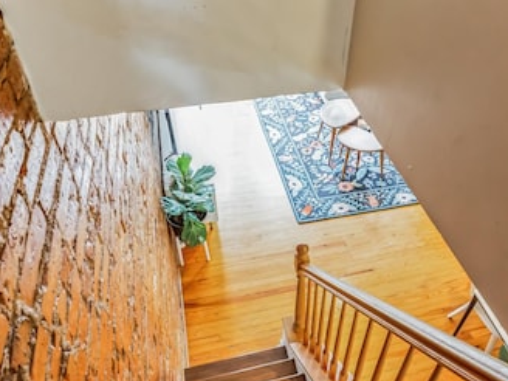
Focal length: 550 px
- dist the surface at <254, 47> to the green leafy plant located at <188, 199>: 2.96 metres
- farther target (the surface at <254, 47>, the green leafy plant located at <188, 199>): the green leafy plant located at <188, 199>
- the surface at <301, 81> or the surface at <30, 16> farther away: the surface at <301, 81>
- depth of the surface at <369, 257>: 5.04 metres
